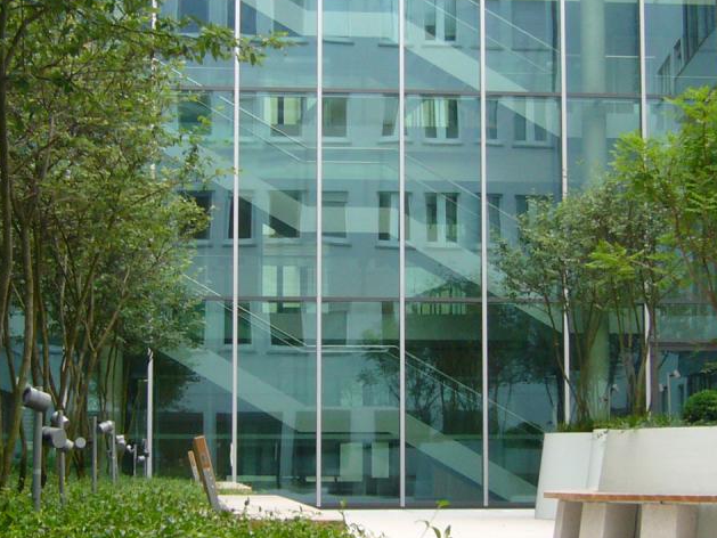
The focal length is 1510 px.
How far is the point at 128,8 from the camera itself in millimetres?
11005

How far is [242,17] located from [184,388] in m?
7.46

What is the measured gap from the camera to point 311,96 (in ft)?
98.9

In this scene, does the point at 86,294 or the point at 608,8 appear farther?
the point at 608,8

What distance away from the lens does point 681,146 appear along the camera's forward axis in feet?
57.9

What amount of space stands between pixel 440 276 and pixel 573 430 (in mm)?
6489

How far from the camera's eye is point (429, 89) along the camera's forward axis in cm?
3043

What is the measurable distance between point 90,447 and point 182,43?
55.3 ft

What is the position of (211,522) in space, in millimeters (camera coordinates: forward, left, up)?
(10410, 1022, -1761)

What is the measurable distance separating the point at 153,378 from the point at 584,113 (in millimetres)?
10045

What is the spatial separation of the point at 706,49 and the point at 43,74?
70.7 ft

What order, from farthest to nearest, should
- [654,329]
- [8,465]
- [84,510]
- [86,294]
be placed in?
[654,329], [86,294], [8,465], [84,510]

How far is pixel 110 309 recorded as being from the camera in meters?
24.1

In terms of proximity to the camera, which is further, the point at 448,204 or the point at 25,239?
the point at 448,204

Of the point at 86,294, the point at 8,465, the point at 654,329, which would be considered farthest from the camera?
the point at 654,329

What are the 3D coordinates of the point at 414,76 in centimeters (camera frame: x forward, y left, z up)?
(3046, -112, 385)

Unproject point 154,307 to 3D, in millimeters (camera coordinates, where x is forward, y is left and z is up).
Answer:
(25889, 3512, -658)

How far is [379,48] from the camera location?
3047 centimetres

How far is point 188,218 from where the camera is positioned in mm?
23581

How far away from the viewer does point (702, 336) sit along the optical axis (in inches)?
1134

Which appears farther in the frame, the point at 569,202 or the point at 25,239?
the point at 569,202

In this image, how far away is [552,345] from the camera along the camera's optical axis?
96.4 ft

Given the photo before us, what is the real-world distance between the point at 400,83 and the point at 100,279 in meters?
9.74
